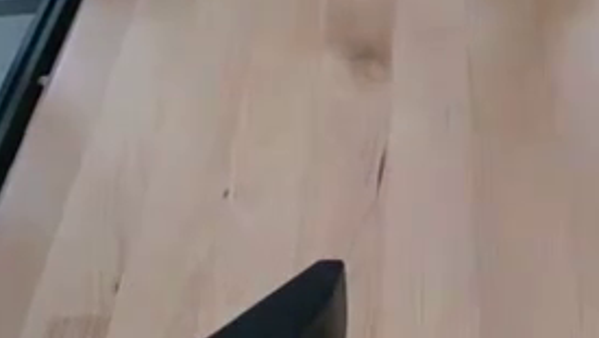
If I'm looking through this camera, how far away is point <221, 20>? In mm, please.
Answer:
506mm.
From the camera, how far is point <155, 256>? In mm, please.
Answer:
402mm.
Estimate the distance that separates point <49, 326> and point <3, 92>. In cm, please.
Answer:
19.0cm.
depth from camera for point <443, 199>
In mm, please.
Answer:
372mm.
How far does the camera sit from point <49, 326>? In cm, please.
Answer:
39.4cm.
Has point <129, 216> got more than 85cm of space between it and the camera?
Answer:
No.
